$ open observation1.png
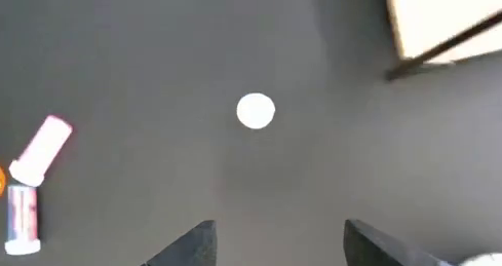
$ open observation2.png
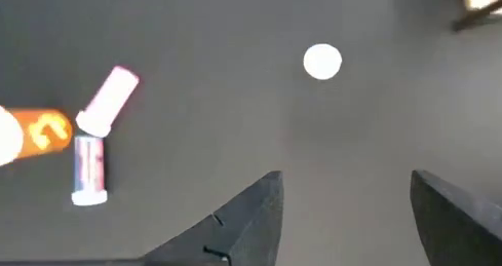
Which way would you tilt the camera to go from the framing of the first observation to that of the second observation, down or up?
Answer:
down
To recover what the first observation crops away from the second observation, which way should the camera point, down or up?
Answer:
down
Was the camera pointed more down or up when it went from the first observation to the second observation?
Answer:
down
